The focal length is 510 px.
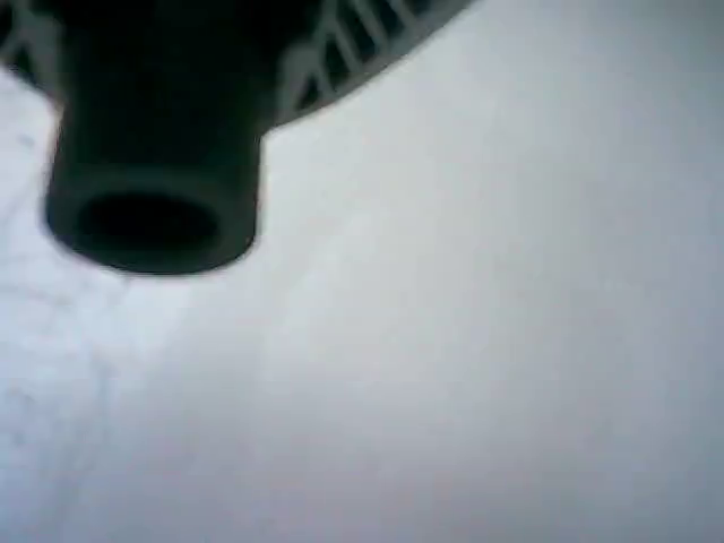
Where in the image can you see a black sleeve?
(153, 216)

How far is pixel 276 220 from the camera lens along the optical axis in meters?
0.19

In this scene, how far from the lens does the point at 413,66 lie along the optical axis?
17.0cm

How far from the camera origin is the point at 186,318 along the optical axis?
0.652 feet

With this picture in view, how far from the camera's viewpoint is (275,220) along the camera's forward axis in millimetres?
187

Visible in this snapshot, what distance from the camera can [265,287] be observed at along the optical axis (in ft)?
0.64

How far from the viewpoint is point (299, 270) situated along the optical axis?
19.3cm

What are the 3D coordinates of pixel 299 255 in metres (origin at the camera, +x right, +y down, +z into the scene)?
(-0.021, -0.003, 0.191)

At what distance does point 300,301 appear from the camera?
197mm

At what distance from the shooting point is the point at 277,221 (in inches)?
7.36
